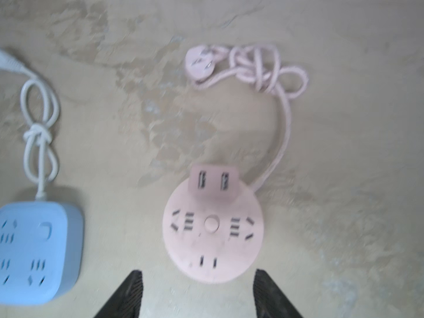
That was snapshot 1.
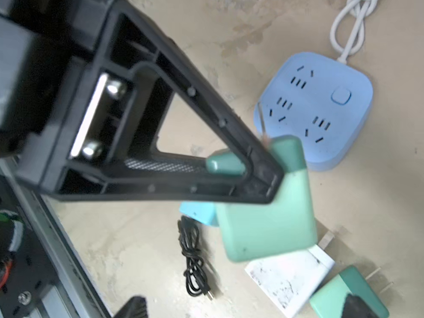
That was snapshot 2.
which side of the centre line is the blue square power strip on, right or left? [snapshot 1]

Left

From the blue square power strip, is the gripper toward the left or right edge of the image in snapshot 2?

Left

